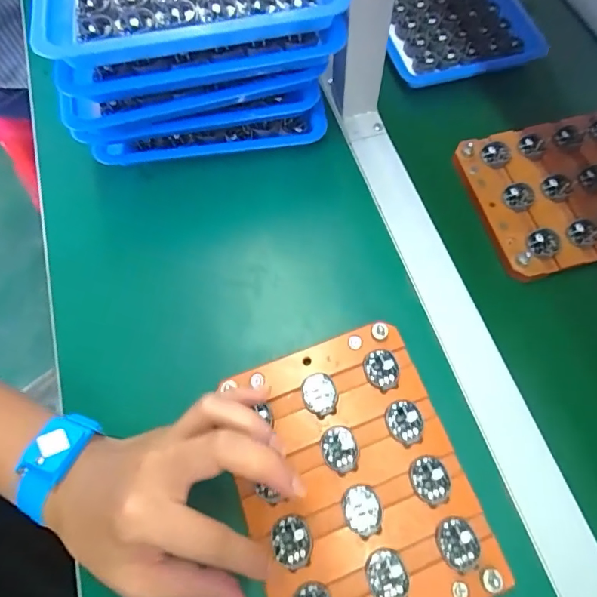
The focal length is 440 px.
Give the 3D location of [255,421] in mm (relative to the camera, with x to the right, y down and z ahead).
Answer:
(-24, 69, 262)

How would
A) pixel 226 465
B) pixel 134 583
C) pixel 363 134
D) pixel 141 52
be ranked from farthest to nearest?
1. pixel 363 134
2. pixel 141 52
3. pixel 134 583
4. pixel 226 465

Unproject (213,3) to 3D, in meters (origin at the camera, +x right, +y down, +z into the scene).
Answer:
(-0.062, -0.217, 0.310)

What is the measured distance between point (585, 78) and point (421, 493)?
55.5cm

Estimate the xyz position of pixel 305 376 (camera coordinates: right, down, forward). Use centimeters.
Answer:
(0.6, 5.7, 34.1)

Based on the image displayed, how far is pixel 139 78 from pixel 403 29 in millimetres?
330

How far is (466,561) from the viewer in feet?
0.954

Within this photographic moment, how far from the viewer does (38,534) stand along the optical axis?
29.9 centimetres

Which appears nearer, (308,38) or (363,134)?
(308,38)

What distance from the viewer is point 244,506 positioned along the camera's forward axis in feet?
1.020

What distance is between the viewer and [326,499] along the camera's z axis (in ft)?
1.016

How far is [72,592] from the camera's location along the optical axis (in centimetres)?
31.3

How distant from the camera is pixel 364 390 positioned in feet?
1.088

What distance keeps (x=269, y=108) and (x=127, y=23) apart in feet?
0.399

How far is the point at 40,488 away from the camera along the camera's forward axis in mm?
293

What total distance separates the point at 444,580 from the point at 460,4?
1.910 ft

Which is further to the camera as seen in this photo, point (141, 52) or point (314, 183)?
point (314, 183)

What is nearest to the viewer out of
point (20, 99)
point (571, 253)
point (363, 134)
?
point (571, 253)

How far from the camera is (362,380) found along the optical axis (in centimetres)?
33.5

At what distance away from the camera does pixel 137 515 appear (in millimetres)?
241

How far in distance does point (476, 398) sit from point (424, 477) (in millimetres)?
79

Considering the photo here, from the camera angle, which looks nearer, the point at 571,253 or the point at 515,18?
the point at 571,253

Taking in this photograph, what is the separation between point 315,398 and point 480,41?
17.13 inches
